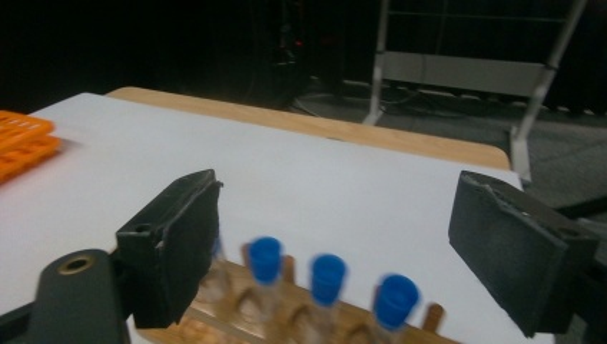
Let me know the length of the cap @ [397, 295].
approx. 22 millimeters
